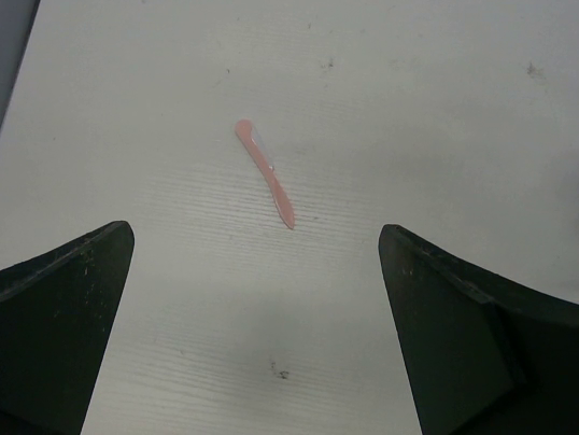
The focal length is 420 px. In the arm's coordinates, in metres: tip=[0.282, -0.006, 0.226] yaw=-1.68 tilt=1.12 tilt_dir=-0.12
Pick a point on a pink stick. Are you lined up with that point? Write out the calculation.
Pink stick: pixel (265, 173)
Where the gripper would land if lowered vertically: (259, 261)
Error right in the picture ≈ 0.005 m
Error up in the picture ≈ 0.075 m
Picture right, in the arm's axes = (cos(yaw), sin(yaw)) = (cos(-1.68), sin(-1.68)) = (-0.109, -0.994)
Picture up, in the arm's axes = (-sin(yaw), cos(yaw)) = (0.994, -0.109)
Move = error right · picture right + error up · picture up = 0.005 · (-0.109, -0.994) + 0.075 · (0.994, -0.109) = (0.074, -0.013) m
New position = tip + move = (0.282, -0.006) + (0.074, -0.013) = (0.356, -0.019) m
Length of the move = √(0.074² + (-0.013)²) = 0.075 m
Lined up (within 0.02 m)? 0.075 ≥ 0.02, so no
